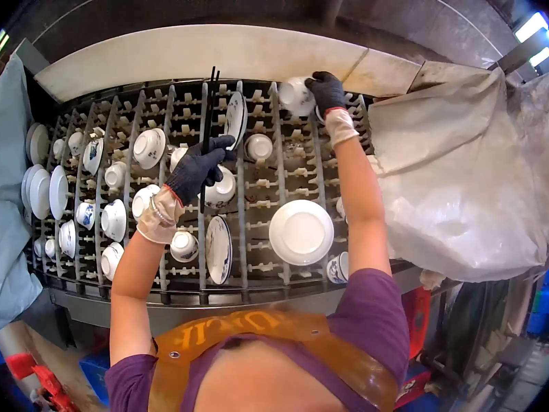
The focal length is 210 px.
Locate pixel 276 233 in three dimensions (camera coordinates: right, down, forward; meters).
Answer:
(0.004, 0.063, 0.485)

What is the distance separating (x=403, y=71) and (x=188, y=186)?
654 mm

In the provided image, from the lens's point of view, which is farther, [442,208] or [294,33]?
[442,208]

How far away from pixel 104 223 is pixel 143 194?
146mm

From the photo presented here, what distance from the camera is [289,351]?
0.614ft

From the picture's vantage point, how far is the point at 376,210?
33.8 cm

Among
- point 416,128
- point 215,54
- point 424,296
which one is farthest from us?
point 424,296

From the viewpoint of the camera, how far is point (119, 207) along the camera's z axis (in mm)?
422

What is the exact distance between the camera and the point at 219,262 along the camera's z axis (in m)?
0.487

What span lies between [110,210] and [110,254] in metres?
0.111

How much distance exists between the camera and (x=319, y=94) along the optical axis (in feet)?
1.237

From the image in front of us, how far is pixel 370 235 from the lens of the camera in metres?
0.324

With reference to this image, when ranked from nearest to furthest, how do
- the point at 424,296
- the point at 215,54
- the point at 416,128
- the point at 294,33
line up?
the point at 294,33, the point at 215,54, the point at 416,128, the point at 424,296

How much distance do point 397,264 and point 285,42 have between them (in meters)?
0.655

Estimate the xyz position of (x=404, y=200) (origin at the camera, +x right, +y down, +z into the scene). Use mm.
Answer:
(337, -13, 471)

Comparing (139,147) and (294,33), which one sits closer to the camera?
(294,33)

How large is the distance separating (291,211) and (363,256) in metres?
0.226

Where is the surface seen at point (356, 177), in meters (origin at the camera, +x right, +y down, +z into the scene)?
(0.150, -0.052, 0.364)

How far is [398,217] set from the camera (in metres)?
0.476

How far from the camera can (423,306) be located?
0.635 metres

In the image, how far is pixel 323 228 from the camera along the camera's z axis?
1.610 feet

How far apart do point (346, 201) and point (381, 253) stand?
12.1cm

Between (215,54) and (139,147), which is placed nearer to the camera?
(215,54)
